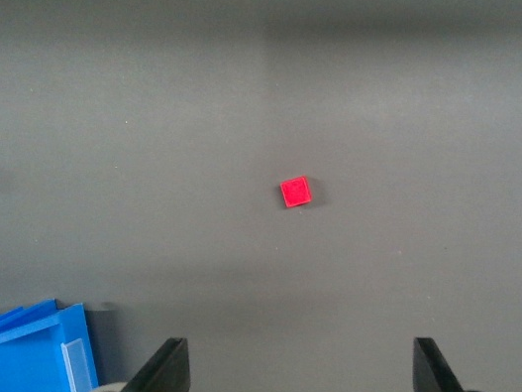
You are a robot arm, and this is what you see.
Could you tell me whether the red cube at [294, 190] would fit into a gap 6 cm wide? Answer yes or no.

Yes.

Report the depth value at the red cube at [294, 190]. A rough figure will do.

About 23 in.

